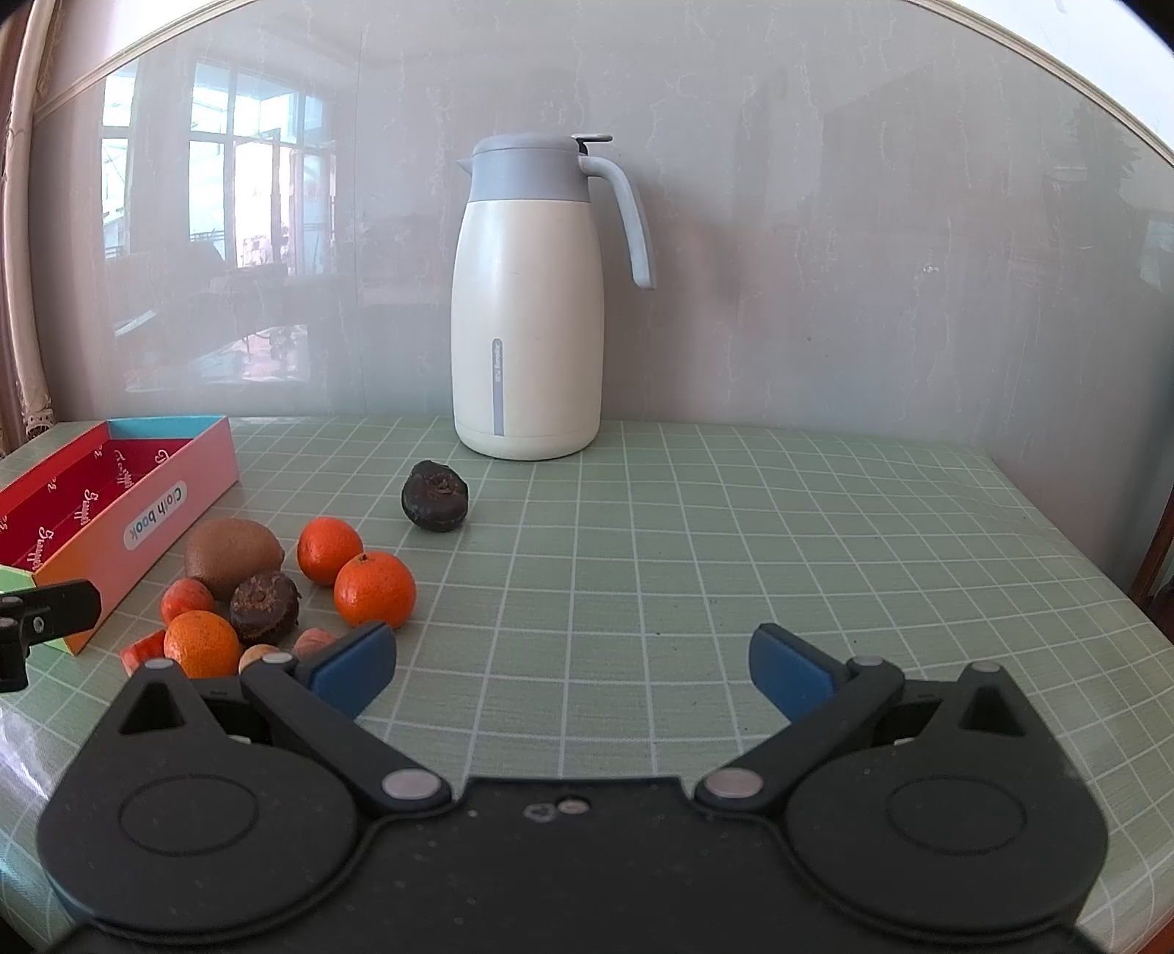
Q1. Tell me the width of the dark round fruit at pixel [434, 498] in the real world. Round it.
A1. 5 centimetres

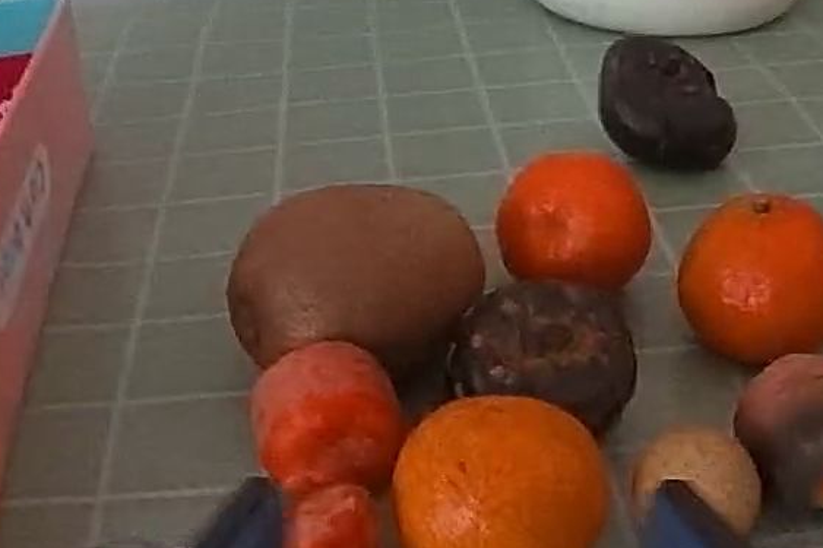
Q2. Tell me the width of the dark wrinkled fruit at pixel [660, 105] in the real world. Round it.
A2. 4 centimetres

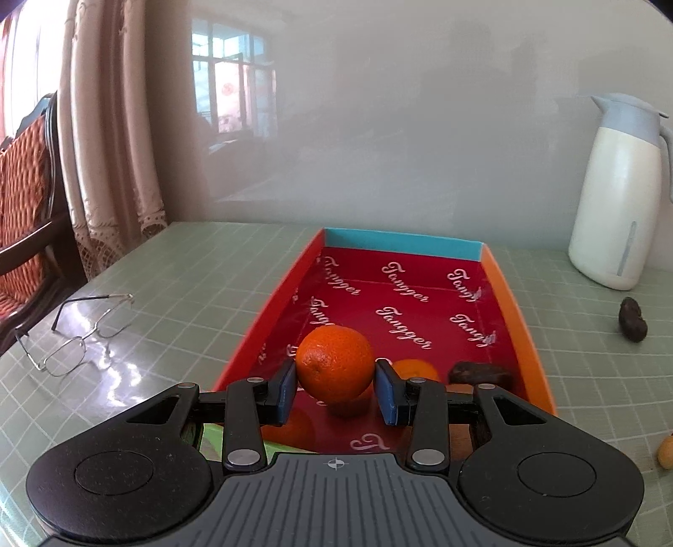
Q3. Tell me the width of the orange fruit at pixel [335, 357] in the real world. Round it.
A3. 3 centimetres

